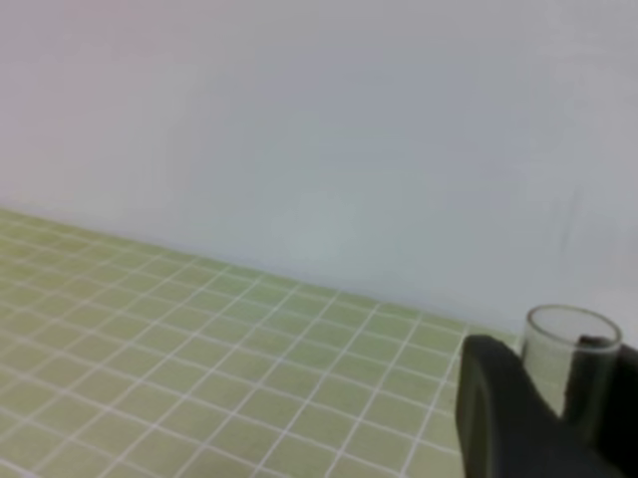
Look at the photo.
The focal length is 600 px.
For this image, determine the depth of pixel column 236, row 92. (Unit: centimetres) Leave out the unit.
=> 62.1
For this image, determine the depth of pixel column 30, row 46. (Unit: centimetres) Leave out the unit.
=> 71.4
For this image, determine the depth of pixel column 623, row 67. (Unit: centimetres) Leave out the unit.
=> 46.8
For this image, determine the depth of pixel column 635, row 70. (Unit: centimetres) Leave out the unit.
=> 46.6
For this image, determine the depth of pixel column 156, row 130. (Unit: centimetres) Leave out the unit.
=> 68.8
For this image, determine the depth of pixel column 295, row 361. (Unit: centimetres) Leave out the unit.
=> 54.9
